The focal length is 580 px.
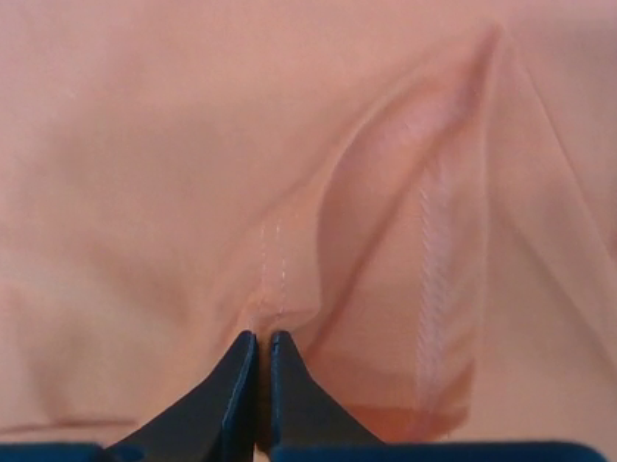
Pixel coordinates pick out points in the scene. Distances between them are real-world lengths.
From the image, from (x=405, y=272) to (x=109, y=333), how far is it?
0.095 meters

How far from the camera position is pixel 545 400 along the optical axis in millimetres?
174

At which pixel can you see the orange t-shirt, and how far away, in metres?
(298, 250), 0.168 metres

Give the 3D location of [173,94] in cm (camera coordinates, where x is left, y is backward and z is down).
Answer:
(4.0, -17.1, -4.0)

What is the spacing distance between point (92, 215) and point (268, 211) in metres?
0.055

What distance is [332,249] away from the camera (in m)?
0.170

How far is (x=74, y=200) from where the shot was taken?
17.6cm

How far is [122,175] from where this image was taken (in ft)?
0.574

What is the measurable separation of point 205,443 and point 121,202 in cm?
11.4

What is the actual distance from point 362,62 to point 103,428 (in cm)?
14.2

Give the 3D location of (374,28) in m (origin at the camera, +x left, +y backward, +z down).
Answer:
(-0.018, -0.166, -0.057)

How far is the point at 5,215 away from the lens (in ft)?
0.584

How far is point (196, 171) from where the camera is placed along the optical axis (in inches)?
6.85

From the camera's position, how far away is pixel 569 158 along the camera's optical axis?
0.168 m

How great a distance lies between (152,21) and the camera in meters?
0.169
